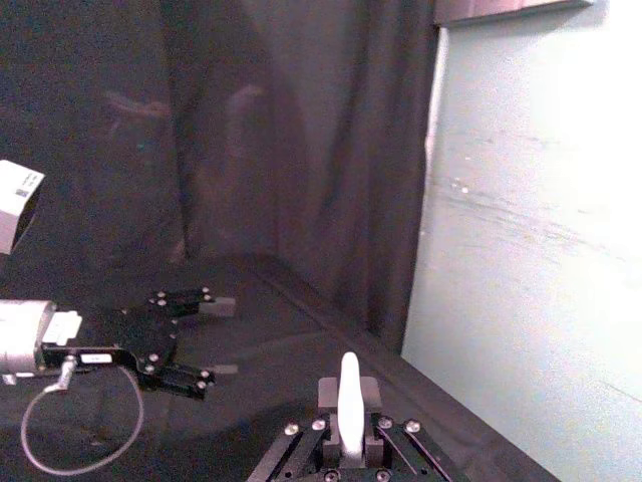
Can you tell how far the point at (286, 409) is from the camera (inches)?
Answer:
16.8
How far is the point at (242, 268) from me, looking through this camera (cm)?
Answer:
78.4
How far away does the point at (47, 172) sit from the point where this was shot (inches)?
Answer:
25.3
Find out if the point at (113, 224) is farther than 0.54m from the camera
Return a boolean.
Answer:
true
